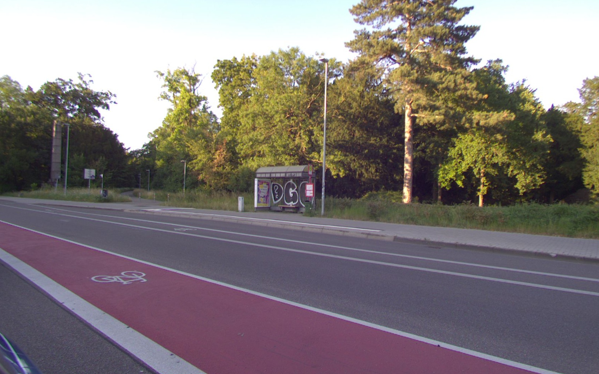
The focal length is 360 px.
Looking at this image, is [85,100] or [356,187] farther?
[85,100]

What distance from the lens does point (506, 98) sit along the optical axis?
38724mm

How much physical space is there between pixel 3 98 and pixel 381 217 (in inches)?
2736

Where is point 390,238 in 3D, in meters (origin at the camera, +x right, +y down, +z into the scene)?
(3.08, 1.69, 12.11)

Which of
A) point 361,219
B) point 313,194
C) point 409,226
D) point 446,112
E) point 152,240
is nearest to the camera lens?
point 152,240

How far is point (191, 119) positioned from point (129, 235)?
152 ft

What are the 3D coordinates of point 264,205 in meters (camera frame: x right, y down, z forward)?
(-2.37, 1.22, 24.07)

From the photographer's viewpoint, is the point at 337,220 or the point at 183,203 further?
the point at 183,203

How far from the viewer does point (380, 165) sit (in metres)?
54.3

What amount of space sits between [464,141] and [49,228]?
129 feet

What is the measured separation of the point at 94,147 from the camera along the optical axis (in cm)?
5858

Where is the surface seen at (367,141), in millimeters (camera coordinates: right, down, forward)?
(9172, -5947, 47634)

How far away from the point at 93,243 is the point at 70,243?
0.63m

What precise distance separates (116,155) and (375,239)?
60566 mm

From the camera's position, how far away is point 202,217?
62.1ft

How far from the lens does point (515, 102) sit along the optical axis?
3797cm

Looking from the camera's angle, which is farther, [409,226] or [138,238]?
[409,226]

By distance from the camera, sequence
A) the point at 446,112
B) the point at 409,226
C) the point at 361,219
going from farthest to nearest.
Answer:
1. the point at 446,112
2. the point at 361,219
3. the point at 409,226

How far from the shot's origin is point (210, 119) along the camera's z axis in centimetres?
6440

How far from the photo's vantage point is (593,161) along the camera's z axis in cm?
3383

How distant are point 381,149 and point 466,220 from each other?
3105 cm

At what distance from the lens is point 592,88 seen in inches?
1440

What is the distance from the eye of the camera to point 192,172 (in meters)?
43.5
